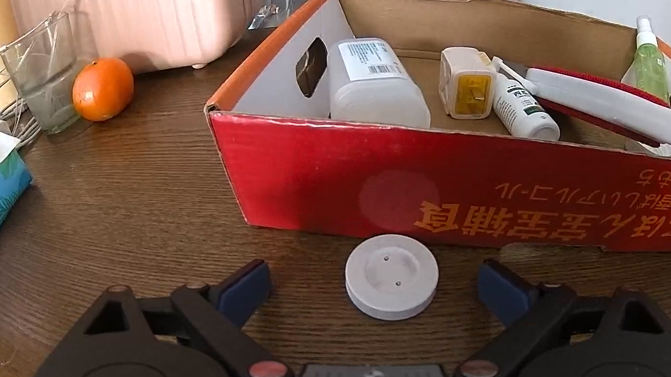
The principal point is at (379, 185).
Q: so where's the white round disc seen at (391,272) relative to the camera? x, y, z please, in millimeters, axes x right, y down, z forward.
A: (7, 41, 150)
